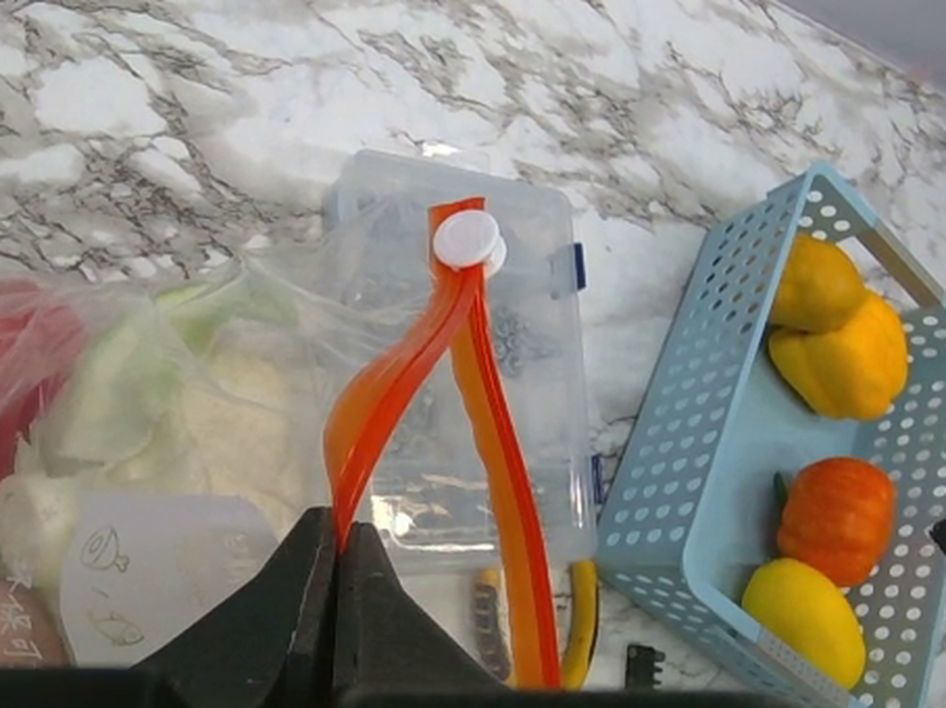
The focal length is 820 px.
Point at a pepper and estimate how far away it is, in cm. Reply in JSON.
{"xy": [849, 371], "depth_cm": 52.3}
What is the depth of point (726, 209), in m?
0.58
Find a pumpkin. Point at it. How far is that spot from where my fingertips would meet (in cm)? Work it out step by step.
Where the fingertips would meet: pixel (335, 542), depth ≈ 14.9 cm
Pumpkin: pixel (834, 532), depth ≈ 49.1 cm
Forward = object depth - fingertip depth = 49.1 - 14.9 = 34.2 cm
Right of the fingertips ≈ 28.8 cm
Down from the fingertips ≈ 3.8 cm
Total distance = √(forward² + right² + down²) = √(34.2² + 28.8² + 3.8²) = 44.9 cm
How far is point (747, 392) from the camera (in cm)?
55.6
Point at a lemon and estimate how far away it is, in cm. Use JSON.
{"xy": [792, 596], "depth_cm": 47.8}
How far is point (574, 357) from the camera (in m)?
0.44
